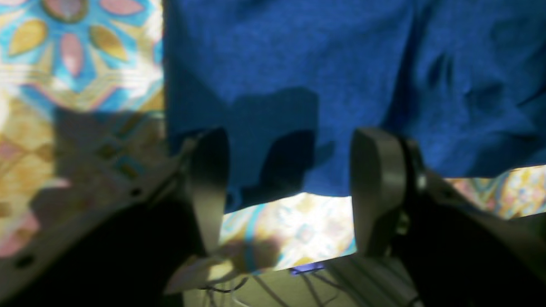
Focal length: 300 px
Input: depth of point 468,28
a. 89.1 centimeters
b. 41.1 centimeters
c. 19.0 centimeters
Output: c.
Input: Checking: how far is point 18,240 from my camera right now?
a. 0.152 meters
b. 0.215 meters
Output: a.
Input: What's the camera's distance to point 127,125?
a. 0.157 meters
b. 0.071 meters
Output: a.
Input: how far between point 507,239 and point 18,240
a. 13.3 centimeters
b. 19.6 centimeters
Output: b.
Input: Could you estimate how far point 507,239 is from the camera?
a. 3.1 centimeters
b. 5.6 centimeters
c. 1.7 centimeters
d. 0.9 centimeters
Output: b.
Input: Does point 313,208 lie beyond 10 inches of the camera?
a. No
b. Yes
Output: a.
